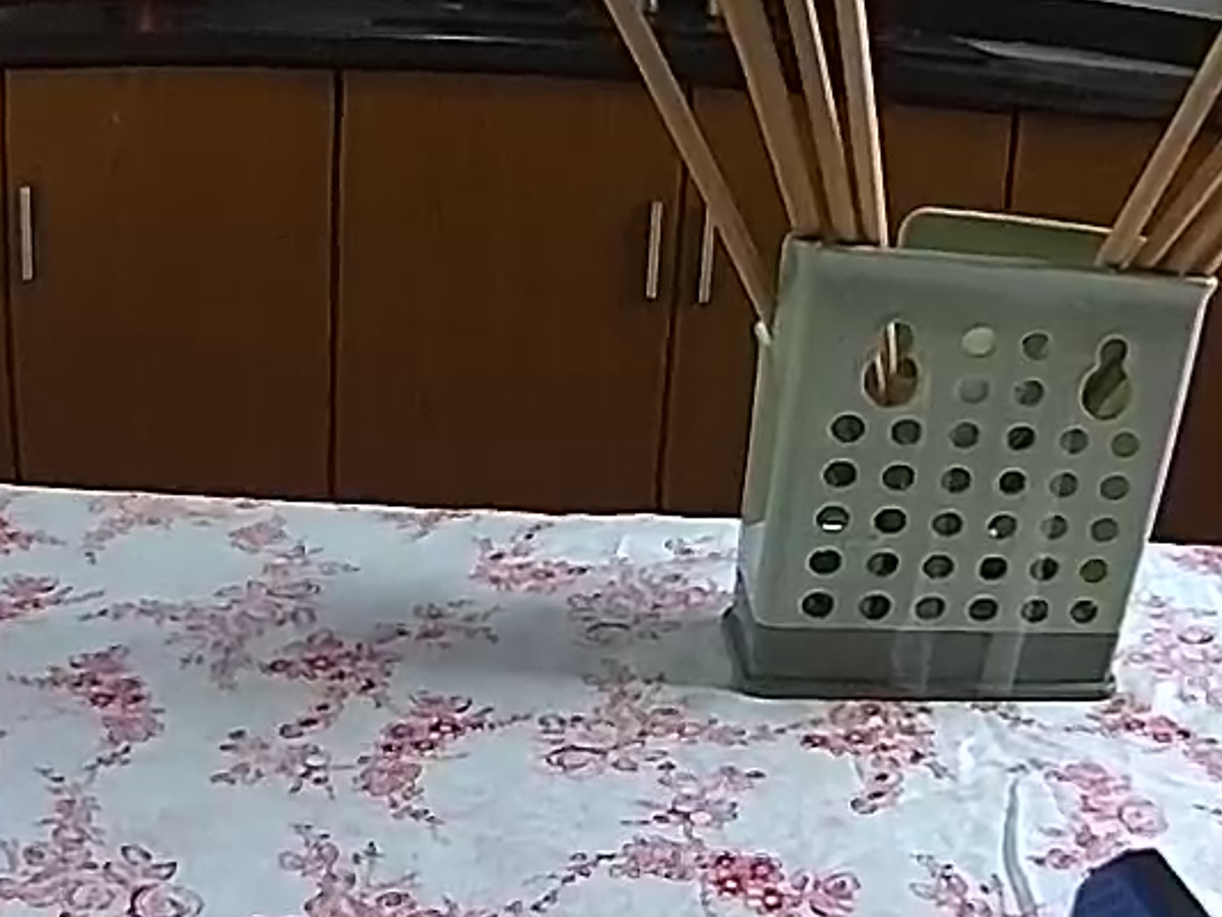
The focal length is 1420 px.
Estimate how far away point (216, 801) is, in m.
0.354
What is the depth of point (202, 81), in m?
1.448
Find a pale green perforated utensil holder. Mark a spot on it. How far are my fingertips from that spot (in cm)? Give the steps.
Where the fingertips would meet: at (482, 839), depth ≈ 13.1 cm
Pale green perforated utensil holder: at (966, 402), depth ≈ 38.6 cm
Forward = object depth - fingertip depth = 38.6 - 13.1 = 25.5 cm
Right of the fingertips ≈ 13.7 cm
Down from the fingertips ≈ -5.4 cm
Straight-line distance = √(forward² + right² + down²) = √(25.5² + 13.7² + (-5.4)²) = 29.4 cm
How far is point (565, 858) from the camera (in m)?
0.338
